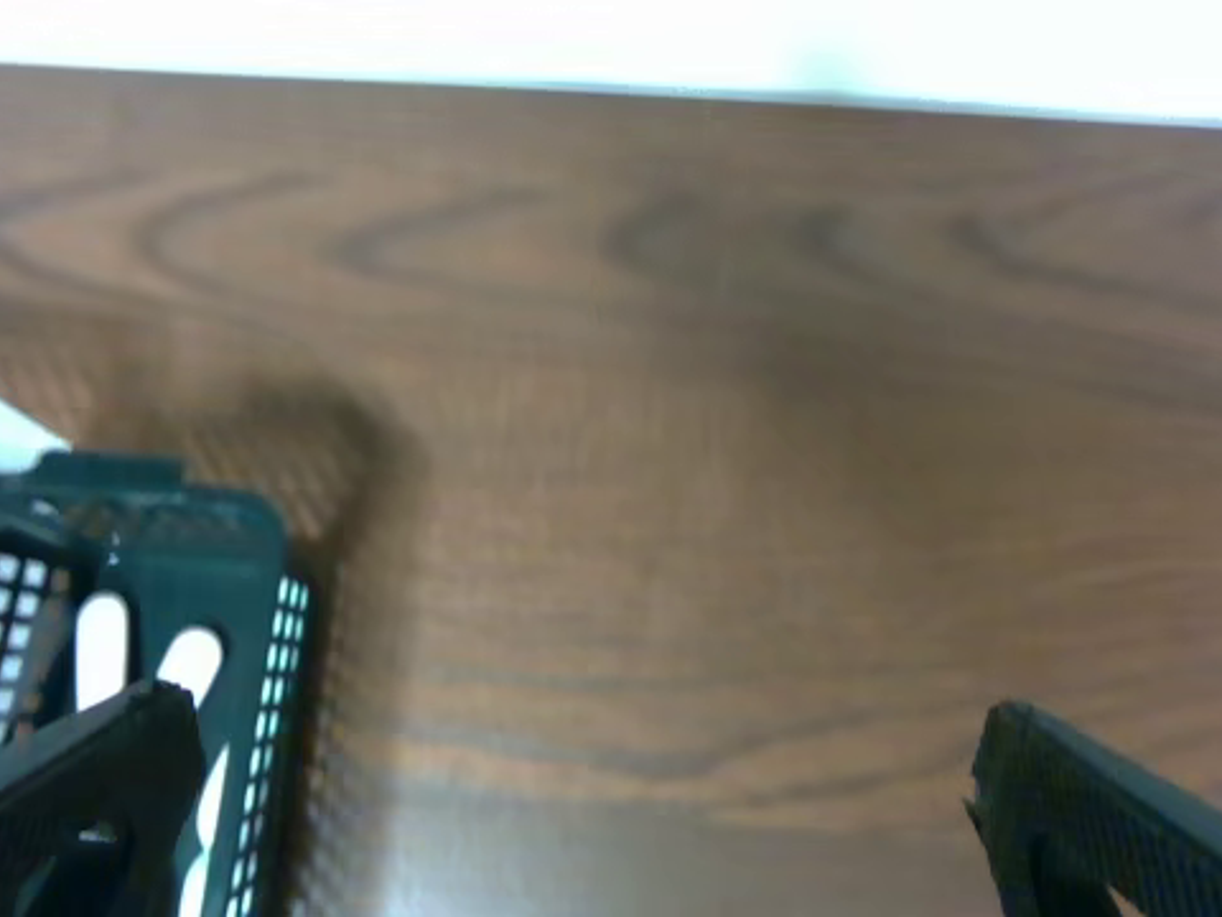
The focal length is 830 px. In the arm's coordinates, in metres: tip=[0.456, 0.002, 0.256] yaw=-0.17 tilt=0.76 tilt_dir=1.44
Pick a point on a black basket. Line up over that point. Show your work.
Black basket: pixel (87, 526)
Where the gripper would land: (606, 746)
Error right in the image ≈ -0.207 m
Error up in the image ≈ 0.080 m
Image right, in the arm's axes = (cos(yaw), sin(yaw)) = (cos(-0.17), sin(-0.17)) = (0.986, -0.169)
Image up, in the arm's axes = (-sin(yaw), cos(yaw)) = (0.169, 0.986)
Move = error right · image right + error up · image up = -0.207 · (0.986, -0.169) + 0.080 · (0.169, 0.986) = (-0.191, 0.114) m
New position = tip + move = (0.456, 0.002) + (-0.191, 0.114) = (0.265, 0.116) m
Length of the move = √((-0.191)² + 0.114²) = 0.222 m
Lined up before the move (within 0.02 m)? 0.222 ≥ 0.02, so no
